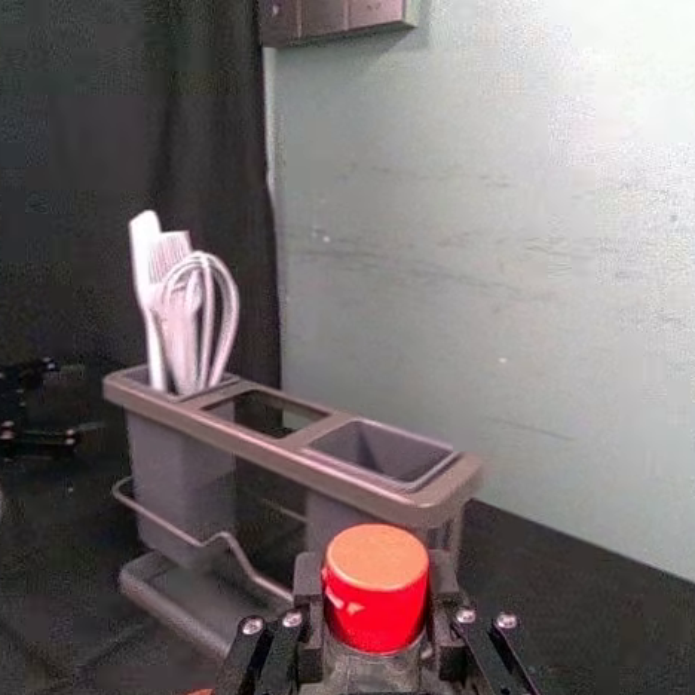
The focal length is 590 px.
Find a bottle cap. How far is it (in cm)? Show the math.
Pixel: (374, 570)
Edge pixels: (375, 524), (375, 652)
Span in pixels = 652 - 524 = 128 px
Real span ≈ 3.0 cm
Depth = focal length · real span / span in pixels = 590 · 3.0 / 128 = 13.8 cm
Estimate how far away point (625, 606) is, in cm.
41.2
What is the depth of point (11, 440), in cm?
41.7
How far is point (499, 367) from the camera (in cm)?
81.9
